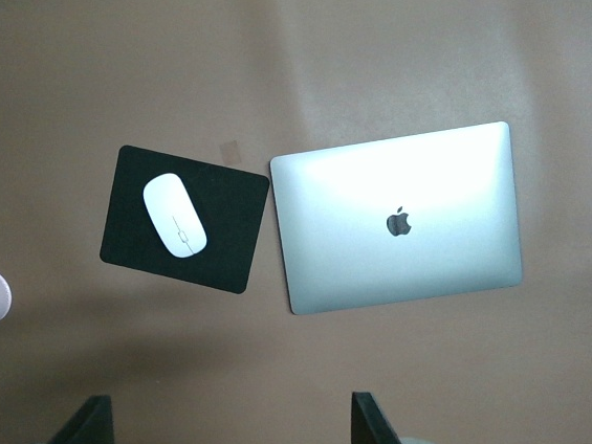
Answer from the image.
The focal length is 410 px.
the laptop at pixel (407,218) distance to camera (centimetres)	52
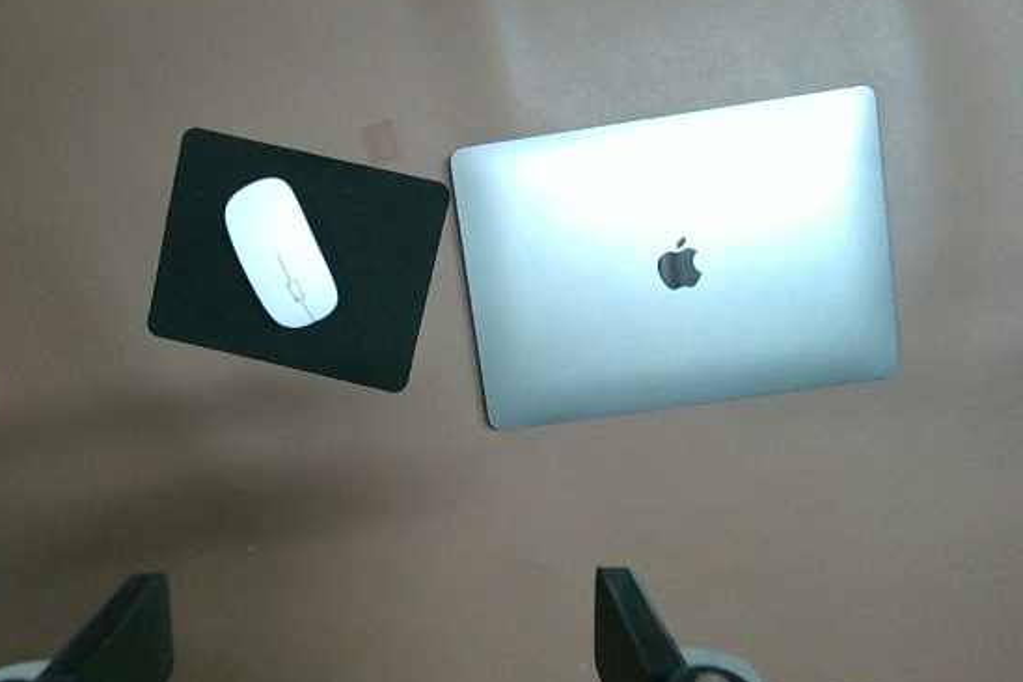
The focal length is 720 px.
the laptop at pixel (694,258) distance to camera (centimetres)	52
